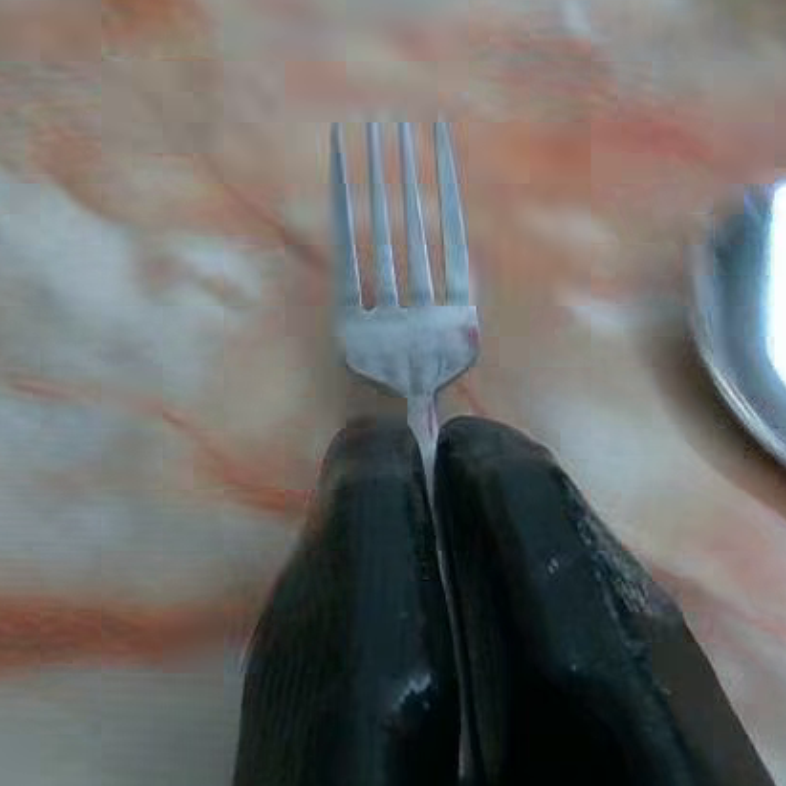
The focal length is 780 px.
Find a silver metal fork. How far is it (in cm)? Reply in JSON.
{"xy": [412, 349], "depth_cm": 13.5}
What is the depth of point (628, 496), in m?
0.12
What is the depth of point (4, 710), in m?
0.10
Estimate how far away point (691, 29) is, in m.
0.21
